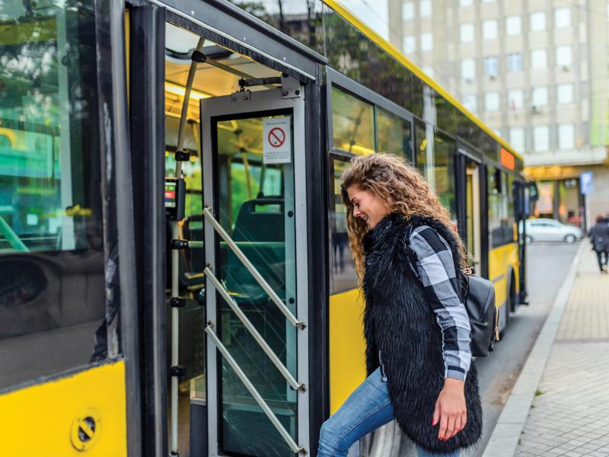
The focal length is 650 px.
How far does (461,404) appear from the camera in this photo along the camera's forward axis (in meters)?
2.30

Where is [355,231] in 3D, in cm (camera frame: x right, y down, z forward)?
(22, 1, 276)

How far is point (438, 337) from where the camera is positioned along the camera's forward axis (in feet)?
7.66

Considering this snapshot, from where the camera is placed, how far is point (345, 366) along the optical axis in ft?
11.3

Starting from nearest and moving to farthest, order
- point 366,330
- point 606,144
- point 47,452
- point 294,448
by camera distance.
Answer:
point 47,452 < point 366,330 < point 294,448 < point 606,144

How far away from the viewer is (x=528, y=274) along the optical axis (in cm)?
1944

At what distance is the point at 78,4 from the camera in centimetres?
179

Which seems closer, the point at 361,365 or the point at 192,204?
the point at 361,365

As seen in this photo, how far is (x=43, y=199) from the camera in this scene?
1764 millimetres

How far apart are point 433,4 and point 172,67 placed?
158ft

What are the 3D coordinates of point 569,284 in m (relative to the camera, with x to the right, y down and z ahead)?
(6.48, 1.37, 15.93)

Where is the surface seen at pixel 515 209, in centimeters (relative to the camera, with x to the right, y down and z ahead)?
(334, -31, 1027)

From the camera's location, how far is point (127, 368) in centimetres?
188

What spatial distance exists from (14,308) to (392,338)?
129 centimetres

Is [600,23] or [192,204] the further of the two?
[600,23]

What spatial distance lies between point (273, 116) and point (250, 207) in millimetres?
706

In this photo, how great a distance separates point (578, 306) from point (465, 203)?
6644mm

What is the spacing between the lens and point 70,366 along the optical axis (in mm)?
1747

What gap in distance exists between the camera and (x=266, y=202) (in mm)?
3773

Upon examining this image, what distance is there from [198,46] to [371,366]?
1560 mm

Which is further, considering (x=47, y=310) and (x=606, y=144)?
(x=606, y=144)

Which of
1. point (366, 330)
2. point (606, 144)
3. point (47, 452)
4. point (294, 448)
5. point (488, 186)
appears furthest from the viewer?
point (606, 144)

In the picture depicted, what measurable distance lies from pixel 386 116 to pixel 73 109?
8.43ft
